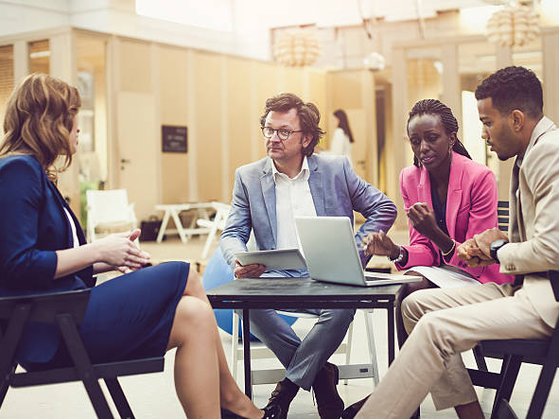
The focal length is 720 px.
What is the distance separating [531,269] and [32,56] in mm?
10109

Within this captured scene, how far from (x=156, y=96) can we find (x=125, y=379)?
887 cm

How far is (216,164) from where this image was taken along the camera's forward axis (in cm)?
1342

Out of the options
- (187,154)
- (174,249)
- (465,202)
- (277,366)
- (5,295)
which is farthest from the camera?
(187,154)

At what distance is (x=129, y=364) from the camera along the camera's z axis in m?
2.09

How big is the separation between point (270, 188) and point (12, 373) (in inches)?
58.9

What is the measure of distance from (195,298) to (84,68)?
34.6 feet

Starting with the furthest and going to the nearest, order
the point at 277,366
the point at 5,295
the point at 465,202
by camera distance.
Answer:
1. the point at 277,366
2. the point at 465,202
3. the point at 5,295

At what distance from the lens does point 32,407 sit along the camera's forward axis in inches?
138

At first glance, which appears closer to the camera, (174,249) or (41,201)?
(41,201)

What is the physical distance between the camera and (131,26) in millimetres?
13435

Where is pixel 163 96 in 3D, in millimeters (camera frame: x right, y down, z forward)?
(-1988, -1940, 12392)

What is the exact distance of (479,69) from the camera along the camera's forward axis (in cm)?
1164

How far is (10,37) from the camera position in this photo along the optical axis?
1100cm

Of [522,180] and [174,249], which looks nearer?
[522,180]

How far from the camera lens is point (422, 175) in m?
3.21

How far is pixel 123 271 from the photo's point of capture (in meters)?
2.38

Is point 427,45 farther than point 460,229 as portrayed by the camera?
Yes

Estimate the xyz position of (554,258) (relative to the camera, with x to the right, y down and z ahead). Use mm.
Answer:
(796, 142, 2092)

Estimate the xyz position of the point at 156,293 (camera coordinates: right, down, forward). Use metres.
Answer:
(-0.37, 0.25, 2.20)

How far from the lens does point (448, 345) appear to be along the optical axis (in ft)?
7.07

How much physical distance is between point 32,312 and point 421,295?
1.35m

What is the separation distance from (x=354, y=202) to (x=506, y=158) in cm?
106
